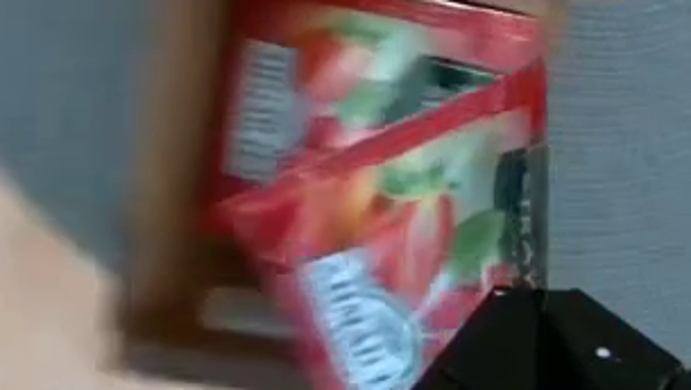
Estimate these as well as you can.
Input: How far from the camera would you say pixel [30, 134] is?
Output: 8 inches
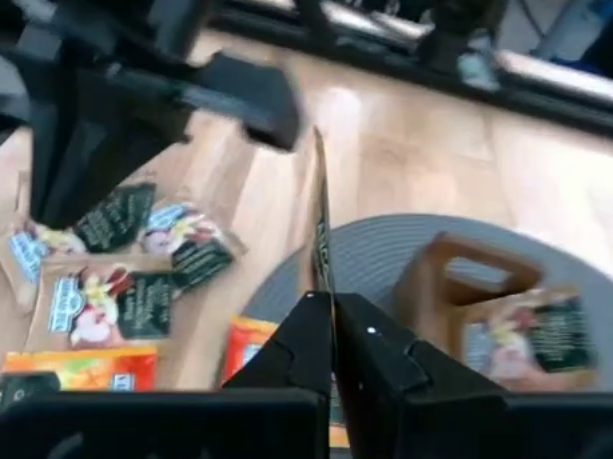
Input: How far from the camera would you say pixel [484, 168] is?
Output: 17 inches
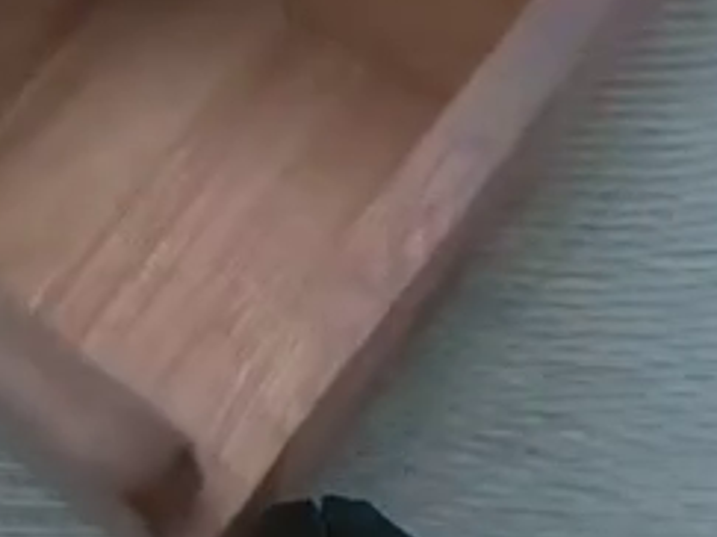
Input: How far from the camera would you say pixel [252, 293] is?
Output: 5 inches
